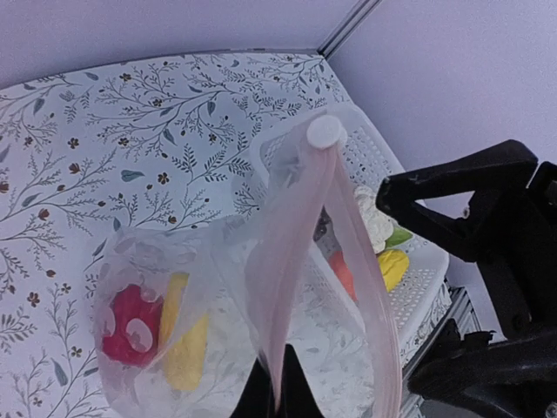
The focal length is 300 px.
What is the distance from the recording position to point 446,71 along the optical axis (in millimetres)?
526

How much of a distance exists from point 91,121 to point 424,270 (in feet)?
1.948

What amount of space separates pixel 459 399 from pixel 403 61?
70.6cm

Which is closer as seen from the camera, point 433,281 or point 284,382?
point 284,382

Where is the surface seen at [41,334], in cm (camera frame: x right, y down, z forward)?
(-27.0, 14.9, 24.5)

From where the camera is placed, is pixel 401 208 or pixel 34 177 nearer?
pixel 401 208

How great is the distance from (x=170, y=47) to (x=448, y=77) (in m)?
0.570

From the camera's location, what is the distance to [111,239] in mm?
328

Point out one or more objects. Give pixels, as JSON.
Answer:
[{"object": "pinkish zipper", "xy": [292, 236]}]

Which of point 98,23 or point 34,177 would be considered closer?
point 34,177

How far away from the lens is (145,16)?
37.1cm

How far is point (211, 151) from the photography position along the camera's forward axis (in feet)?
1.445

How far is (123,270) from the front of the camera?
0.311 meters

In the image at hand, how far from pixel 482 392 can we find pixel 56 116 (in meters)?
0.501

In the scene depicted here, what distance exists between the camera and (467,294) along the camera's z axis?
65.2 cm

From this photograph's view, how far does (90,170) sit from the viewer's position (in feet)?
1.119

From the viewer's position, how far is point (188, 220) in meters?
0.386

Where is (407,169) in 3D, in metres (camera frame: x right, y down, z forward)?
(0.326, -0.089, 0.680)
